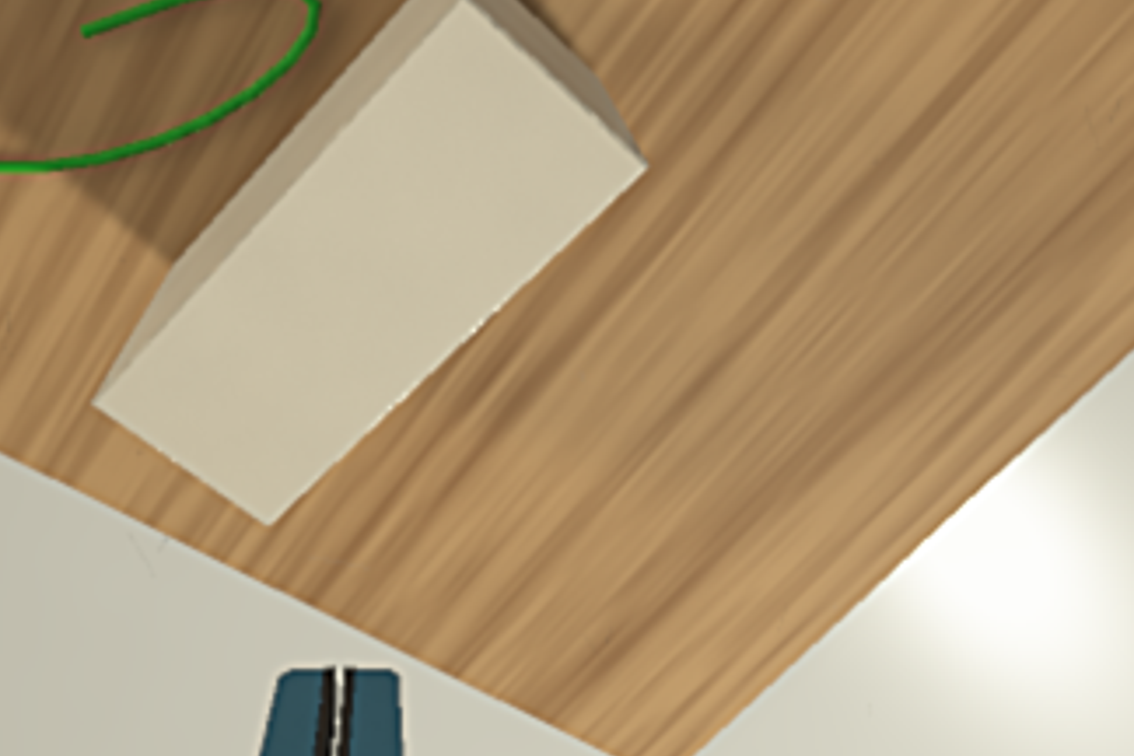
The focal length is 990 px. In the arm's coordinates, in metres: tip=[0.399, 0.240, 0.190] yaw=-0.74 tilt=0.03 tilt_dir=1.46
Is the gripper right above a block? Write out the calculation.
Block: pixel (372, 243)
Going straight down, the gripper lands at: (388, 282)
Offset right in the image ≈ -0.003 m
Offset up in the image ≈ 0.008 m
Image right, in the arm's axes = (cos(yaw), sin(yaw)) = (cos(-0.74), sin(-0.74)) = (0.738, -0.674)
Image up, in the arm's axes = (-sin(yaw), cos(yaw)) = (0.674, 0.738)
Move = offset right · image right + offset up · image up = -0.003 · (0.738, -0.674) + 0.008 · (0.674, 0.738) = (0.003, 0.008) m
Goal = tip + move = (0.399, 0.240) + (0.003, 0.008) = (0.402, 0.248) m
Length of the move = √(0.003² + 0.008²) = 0.009 m
Lined up (within 0.02 m)? 0.009 < 0.02, so yes
